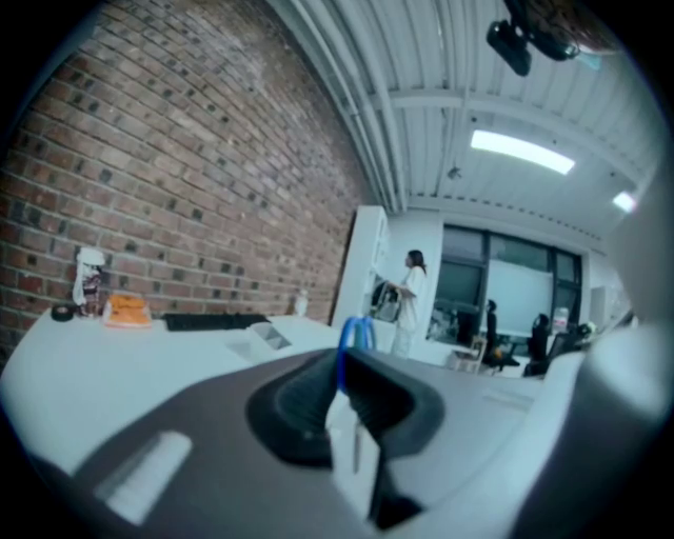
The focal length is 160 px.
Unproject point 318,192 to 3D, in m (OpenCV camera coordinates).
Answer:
(-0.144, -0.572, 1.091)

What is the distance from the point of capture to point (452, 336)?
7.750 feet

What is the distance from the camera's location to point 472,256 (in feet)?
8.11

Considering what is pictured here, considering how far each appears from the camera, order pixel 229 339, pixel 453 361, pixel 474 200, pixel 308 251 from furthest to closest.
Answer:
1. pixel 474 200
2. pixel 453 361
3. pixel 308 251
4. pixel 229 339

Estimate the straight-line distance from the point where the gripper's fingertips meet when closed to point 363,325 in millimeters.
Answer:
26

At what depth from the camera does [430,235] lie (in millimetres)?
2426

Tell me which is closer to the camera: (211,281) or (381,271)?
(211,281)

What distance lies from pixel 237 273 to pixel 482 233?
3.87 m

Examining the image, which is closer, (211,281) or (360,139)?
(211,281)

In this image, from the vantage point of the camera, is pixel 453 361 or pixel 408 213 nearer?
pixel 453 361

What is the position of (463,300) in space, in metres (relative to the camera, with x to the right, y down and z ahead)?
(2.258, 0.553, 2.393)

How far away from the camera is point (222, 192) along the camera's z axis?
52.4 centimetres

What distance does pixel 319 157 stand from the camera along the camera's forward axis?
100.9 centimetres

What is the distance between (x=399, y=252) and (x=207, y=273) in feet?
8.29

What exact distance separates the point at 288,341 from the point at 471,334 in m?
3.18

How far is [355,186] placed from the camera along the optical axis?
163.2cm

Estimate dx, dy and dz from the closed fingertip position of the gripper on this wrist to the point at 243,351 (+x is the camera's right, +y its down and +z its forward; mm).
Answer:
(-304, 202, 313)

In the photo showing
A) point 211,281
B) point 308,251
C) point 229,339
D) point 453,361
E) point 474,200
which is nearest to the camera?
point 229,339

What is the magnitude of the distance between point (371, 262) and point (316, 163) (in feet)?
3.20

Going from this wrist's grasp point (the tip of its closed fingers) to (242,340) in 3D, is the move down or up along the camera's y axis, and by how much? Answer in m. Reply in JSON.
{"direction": "down", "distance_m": 0.196}

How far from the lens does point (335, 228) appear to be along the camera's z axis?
1404 mm

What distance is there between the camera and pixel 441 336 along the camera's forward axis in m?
2.42

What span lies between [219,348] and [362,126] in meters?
1.89

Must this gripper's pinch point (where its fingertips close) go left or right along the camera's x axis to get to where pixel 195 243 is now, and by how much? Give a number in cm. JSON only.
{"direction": "left", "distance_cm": 54.5}

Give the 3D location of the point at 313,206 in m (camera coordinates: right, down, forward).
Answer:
(-0.176, -0.447, 1.071)

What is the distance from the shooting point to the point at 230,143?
1.576 ft

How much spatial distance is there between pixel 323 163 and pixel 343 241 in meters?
0.76
